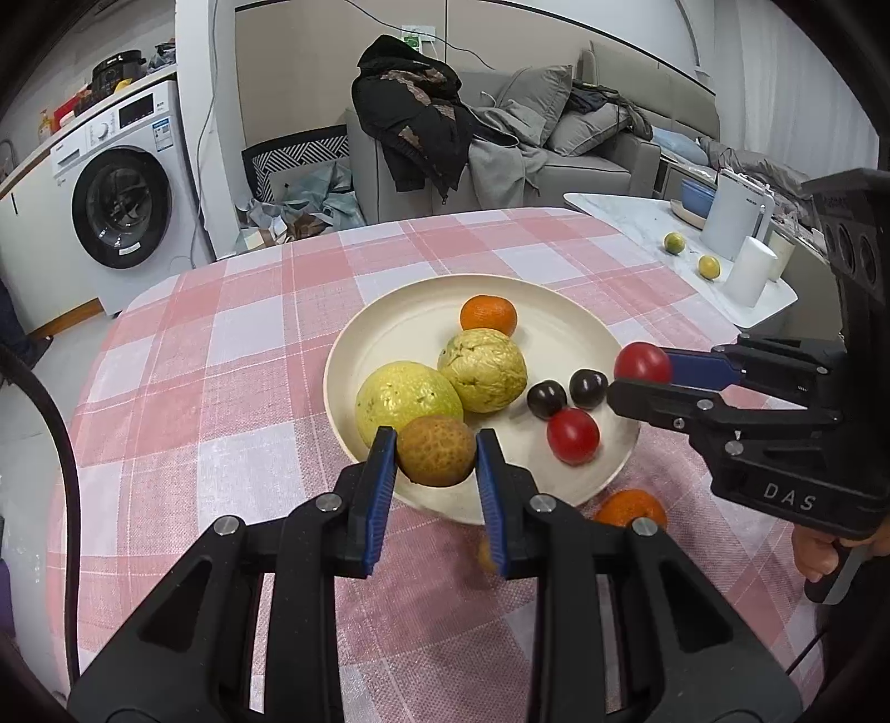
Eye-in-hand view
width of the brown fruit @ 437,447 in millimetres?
27
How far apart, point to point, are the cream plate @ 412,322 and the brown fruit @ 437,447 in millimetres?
156
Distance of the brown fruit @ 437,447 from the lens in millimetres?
109
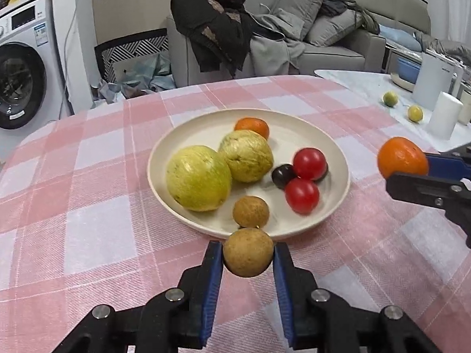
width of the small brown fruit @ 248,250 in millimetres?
23
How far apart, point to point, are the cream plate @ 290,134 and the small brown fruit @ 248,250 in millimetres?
215
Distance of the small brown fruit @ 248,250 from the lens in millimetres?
106
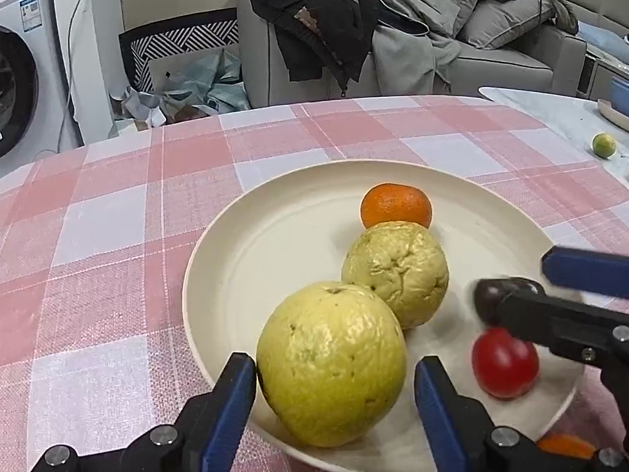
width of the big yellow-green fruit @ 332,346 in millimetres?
47
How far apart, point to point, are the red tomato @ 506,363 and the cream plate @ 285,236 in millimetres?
136
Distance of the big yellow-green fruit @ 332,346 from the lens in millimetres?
103
